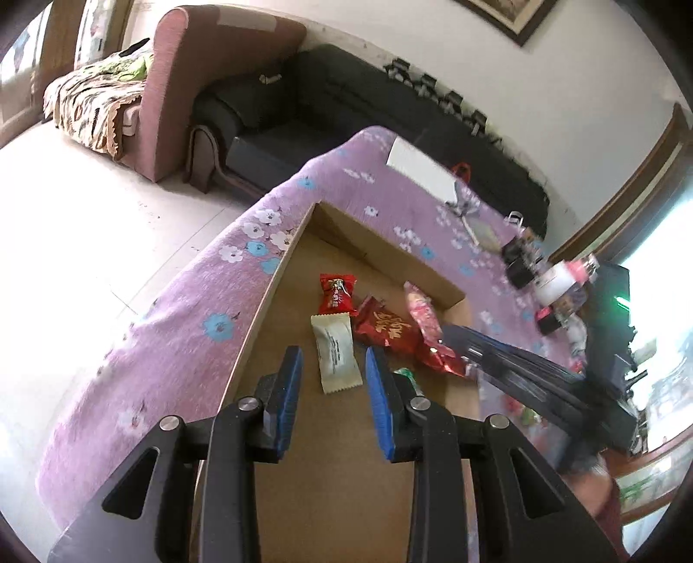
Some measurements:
(1) Which one is closer up, the spot at (147, 405) or the spot at (275, 405)?
(1) the spot at (147, 405) (2) the spot at (275, 405)
Solution: 2
(2) Is the spot at (244, 161) nearer to the camera than the spot at (145, 431), or the other way round?
(1) the spot at (244, 161) (2) the spot at (145, 431)
Solution: 2
(3) So is the spot at (534, 173) further from the camera than 1 m, would you say?
(1) No (2) Yes
Solution: 2
(4) Tell me how far into the scene the spot at (312, 486) sits, measured from the camera.
(1) 0.140 m (2) 0.260 m
Solution: 1
(5) Judging from the image, how far is the spot at (332, 195) from the spot at (275, 405)?
(1) 0.287 m (2) 0.070 m (3) 0.035 m (4) 0.142 m
Solution: 1
(6) The spot at (332, 195) is how far from the camera?
(1) 0.320 m (2) 1.431 m (3) 0.151 m (4) 0.677 m
Solution: 1
